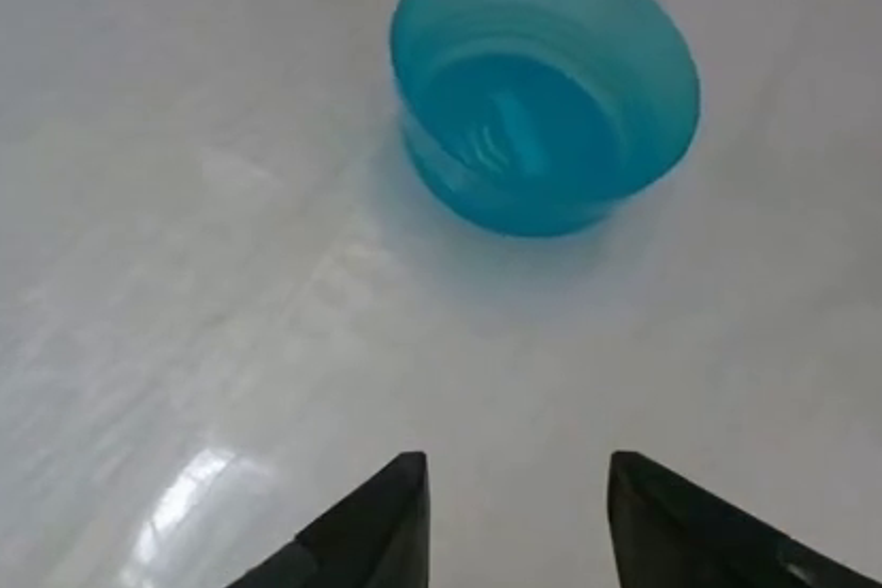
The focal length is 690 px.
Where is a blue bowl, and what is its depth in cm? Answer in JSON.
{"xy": [542, 60], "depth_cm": 30.8}
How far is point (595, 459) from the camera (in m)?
0.260
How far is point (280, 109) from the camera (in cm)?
28.6
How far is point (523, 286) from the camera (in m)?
0.282
